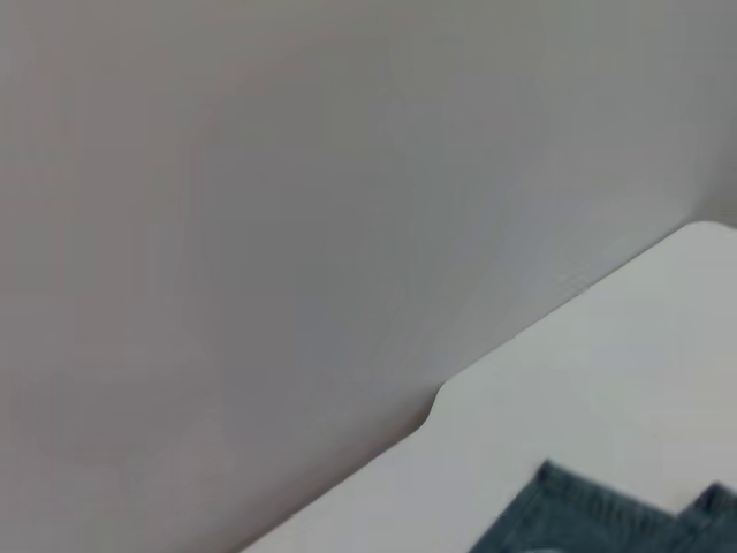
Give the depth of point (472, 498) relative to the camera. (in mm) Number only. -> 506
What distance is point (385, 133) from the camera at? (in mm) Number only. -> 430
What depth does the camera see point (85, 125) at? (in mm) Number only. -> 319
What distance is there between point (114, 452) and point (472, 498)? (in mm) Number only. -> 248
Please tell me whether point (526, 442) or point (196, 166) is farther from the camera. -> point (526, 442)
